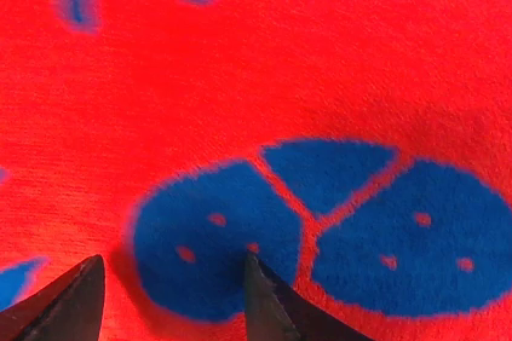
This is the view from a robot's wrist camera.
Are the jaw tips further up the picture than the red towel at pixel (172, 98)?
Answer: No.
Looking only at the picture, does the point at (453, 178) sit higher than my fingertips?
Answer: Yes.
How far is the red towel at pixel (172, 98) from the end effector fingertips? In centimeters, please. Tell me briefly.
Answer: The gap between the jaw tips and the red towel at pixel (172, 98) is about 5.3cm.
